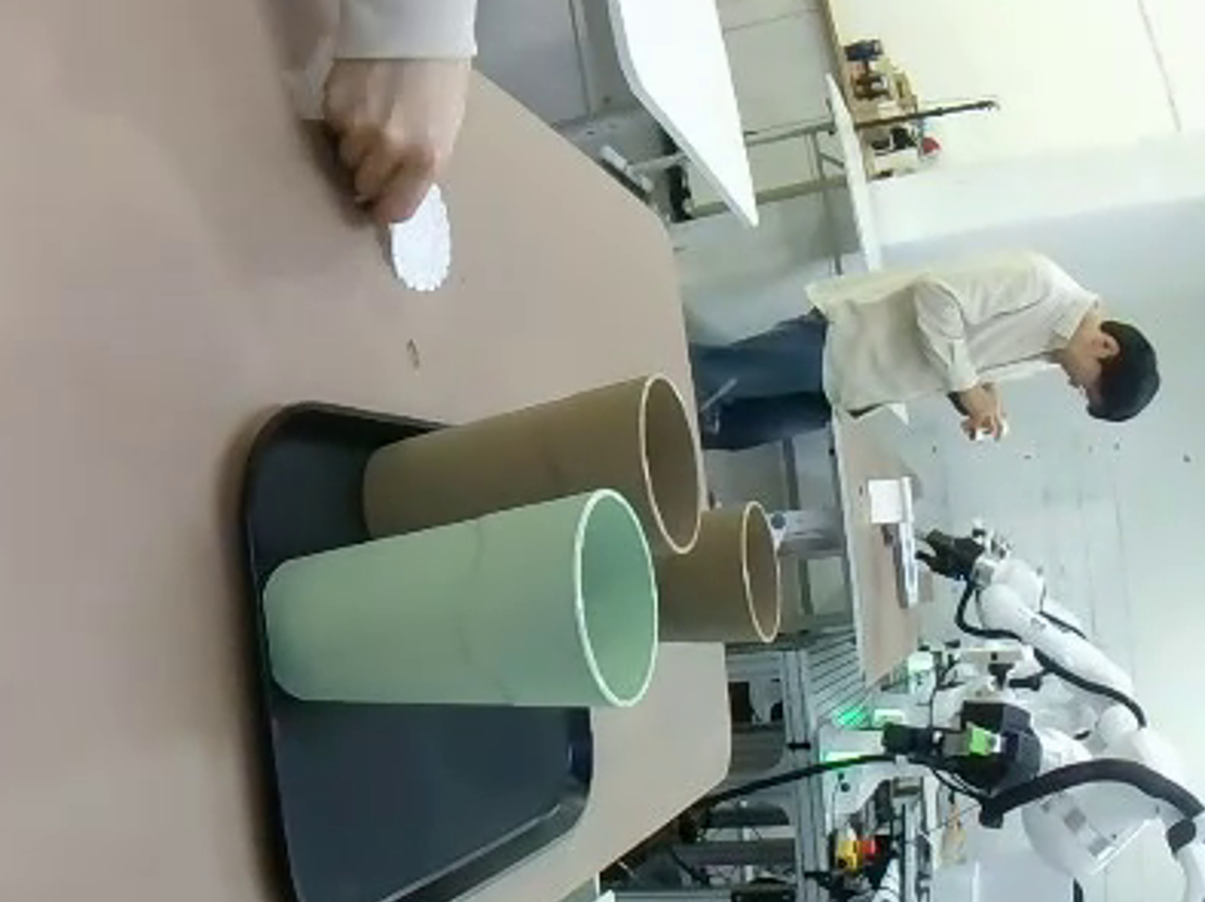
Q: Set the gripper width for the pale mint green tumbler at column 524, row 606: how wide is it?
A: 0.071 meters
Q: Can you estimate how long the pale mint green tumbler at column 524, row 606 is?
A: 0.170 meters
Q: closer to camera: the pale mint green tumbler at column 524, row 606 or the tan cup at column 619, row 438?
A: the pale mint green tumbler
Q: From the camera, how far is the tray at column 402, row 805?
A: 0.571 meters
Q: How much is the distance from the pale mint green tumbler at column 524, row 606 to the tan cup at column 619, row 438?
A: 0.115 meters
